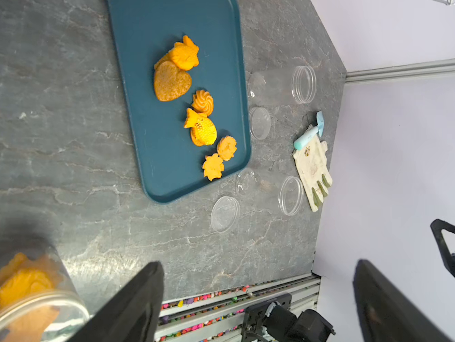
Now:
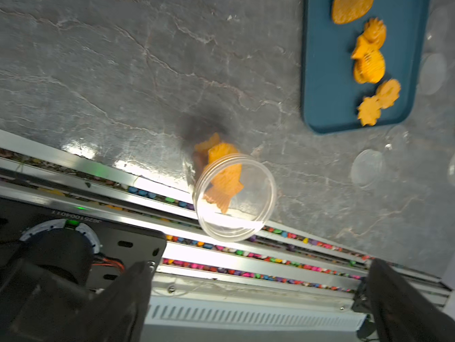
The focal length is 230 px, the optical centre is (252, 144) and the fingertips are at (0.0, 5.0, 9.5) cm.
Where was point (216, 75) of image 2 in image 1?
[13, 181]
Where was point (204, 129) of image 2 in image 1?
[4, 248]
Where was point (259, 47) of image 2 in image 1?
[73, 137]
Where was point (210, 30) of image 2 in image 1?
out of view
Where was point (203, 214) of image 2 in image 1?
out of view
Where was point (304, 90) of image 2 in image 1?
[139, 166]
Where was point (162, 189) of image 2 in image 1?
out of view
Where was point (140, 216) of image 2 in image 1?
out of view
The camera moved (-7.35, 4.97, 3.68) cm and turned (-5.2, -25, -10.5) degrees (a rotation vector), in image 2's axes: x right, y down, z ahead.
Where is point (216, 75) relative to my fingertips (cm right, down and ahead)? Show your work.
Same point in image 1: (13, 181)
Lens distortion: small, but non-square pixels can throw off triangulation
Estimated depth ~ 25.9 cm
Right of the camera ~ -4.1 cm
Down from the camera ~ -7.3 cm
Offset = (right, down, depth) - fingertips = (-4.1, -7.3, 25.9) - (0.0, 5.0, 9.5) = (-4.1, -12.3, 16.4) cm
Is that point where the fingertips would close? no
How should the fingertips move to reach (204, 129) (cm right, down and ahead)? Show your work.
Same point in image 1: (4, 248)
Lens distortion: small
With the camera's turn undone = (4, 248) rotated by (5.2, 25, 10.5) degrees = (153, 174)
Disparity in x = 153 - 204 = -51 px
Pixels from centre = 153 - 252 = -99 px
Depth = (focal length * move right - pixels from centre * move ahead) / disparity = (230 * (-7.35) - (-99) * 3.68) / (-51) = (-1690.5 - (-364.32)) / (-51) = -1326.18 / (-51) = 26.0 cm
Right of the camera = (x - centre x) * depth / focal length = (204 - 252) * 26.0 / 230 = -5.4 cm
Down from the camera = (y - centre y) * depth / focal length = (129 - 144) * 26.0 / 230 = -1.7 cm
Offset = (right, down, depth) - fingertips = (-5.4, -1.7, 26.0) - (0.0, 5.0, 9.5) = (-5.4, -6.7, 16.5) cm
Is that point where the fingertips would close? no
